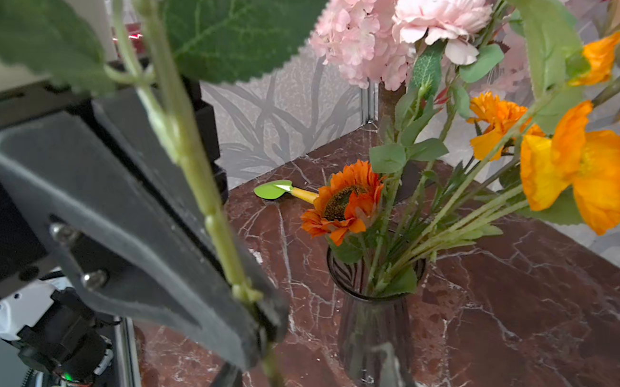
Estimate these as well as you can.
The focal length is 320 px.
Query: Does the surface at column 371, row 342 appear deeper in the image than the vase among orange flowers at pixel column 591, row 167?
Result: yes
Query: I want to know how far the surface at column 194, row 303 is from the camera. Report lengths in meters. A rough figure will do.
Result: Roughly 0.08 m.
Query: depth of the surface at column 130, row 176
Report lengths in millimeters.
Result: Looks like 84 mm.
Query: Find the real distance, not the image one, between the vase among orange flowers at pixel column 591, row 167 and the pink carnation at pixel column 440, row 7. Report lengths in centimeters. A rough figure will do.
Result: Roughly 14 cm.
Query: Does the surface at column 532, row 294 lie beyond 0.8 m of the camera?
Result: no
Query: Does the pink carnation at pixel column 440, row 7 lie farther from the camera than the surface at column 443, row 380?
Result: no
